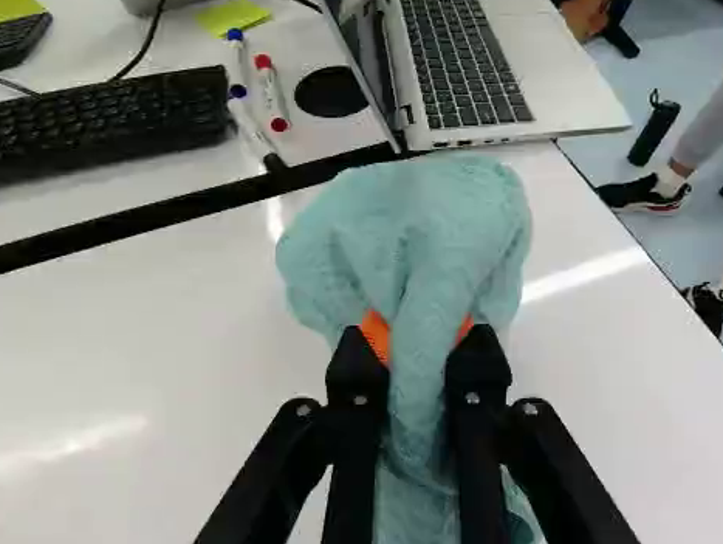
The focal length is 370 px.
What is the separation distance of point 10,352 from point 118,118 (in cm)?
21.9

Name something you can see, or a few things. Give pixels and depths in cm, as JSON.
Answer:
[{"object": "yellow sticky note", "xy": [233, 16], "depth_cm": 50.5}, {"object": "black keyboard", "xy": [61, 134], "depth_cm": 37.1}, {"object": "bunched green towel", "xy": [415, 230], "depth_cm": 12.9}, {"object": "open laptop", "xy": [508, 58], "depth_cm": 38.3}, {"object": "round black disc", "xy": [330, 93], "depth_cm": 40.2}]

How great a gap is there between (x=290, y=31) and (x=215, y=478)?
0.492 m

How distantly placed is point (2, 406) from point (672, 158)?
151.2cm

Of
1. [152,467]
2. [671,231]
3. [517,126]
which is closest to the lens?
[152,467]

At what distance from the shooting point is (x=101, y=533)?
23.4 cm

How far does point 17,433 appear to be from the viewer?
0.886 feet

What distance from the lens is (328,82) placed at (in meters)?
0.412

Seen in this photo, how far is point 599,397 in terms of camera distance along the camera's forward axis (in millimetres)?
226

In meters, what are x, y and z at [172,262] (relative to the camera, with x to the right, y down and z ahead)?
(-0.151, -0.009, 0.324)

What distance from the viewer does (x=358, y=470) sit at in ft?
0.352

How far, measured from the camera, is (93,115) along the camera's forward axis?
1.260 feet

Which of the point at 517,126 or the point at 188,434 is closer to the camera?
the point at 188,434

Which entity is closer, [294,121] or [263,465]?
[263,465]

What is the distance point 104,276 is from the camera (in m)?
0.324

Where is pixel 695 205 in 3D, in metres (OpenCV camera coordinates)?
(1.181, -0.234, 1.144)

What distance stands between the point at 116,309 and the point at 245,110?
8.42 inches

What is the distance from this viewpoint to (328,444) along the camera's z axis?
0.124 m
